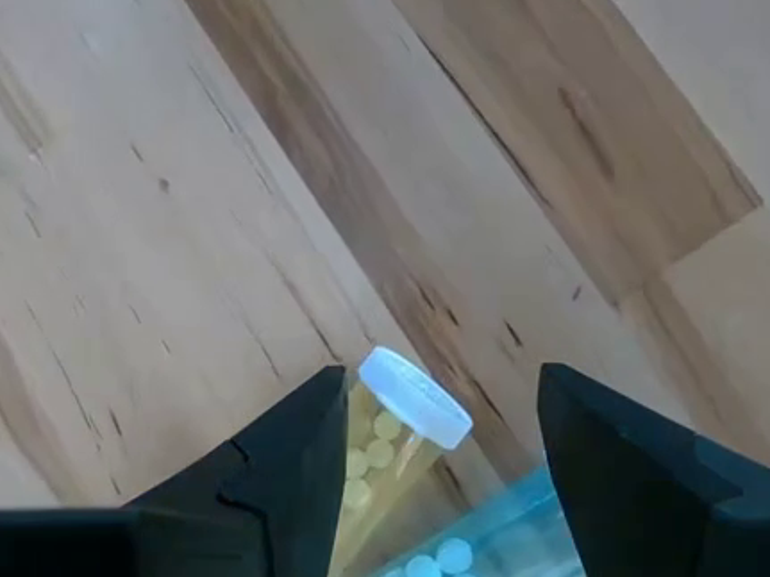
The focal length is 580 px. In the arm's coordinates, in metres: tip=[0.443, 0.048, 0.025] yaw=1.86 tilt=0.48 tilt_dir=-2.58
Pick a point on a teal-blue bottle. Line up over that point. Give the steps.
Teal-blue bottle: at (467, 552)
Where the gripper would land: (459, 378)
Offset right in the picture ~ 0.002 m
Offset up in the picture ~ -0.039 m
Picture right, in the arm's axes = (cos(yaw), sin(yaw)) = (cos(1.86), sin(1.86)) = (-0.285, 0.958)
Picture up, in the arm's axes = (-sin(yaw), cos(yaw)) = (-0.958, -0.285)
Move = offset right * picture right + offset up * picture up = 0.002 * (-0.285, 0.958) + (-0.039) * (-0.958, -0.285) = (0.037, 0.013) m
Target = tip + move = (0.443, 0.048) + (0.037, 0.013) = (0.480, 0.061) m
Distance to move = sqrt(0.037**2 + 0.013**2) = 0.039 m
Lined up before moving (within 0.02 m)? 0.039 >= 0.02, so no
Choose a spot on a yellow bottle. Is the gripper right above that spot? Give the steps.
Yellow bottle: at (385, 440)
Where the gripper would land: (459, 378)
Offset right in the picture ~ -0.017 m
Offset up in the picture ~ -0.015 m
Picture right, in the arm's axes = (cos(yaw), sin(yaw)) = (cos(1.86), sin(1.86)) = (-0.285, 0.958)
Picture up, in the arm's axes = (-sin(yaw), cos(yaw)) = (-0.958, -0.285)
Move = offset right * picture right + offset up * picture up = -0.017 * (-0.285, 0.958) + (-0.015) * (-0.958, -0.285) = (0.019, -0.012) m
Target = tip + move = (0.443, 0.048) + (0.019, -0.012) = (0.462, 0.036) m
Distance to move = sqrt(0.019**2 + (-0.012)**2) = 0.022 m
Lined up (within 0.02 m)? 0.022 >= 0.02, so no
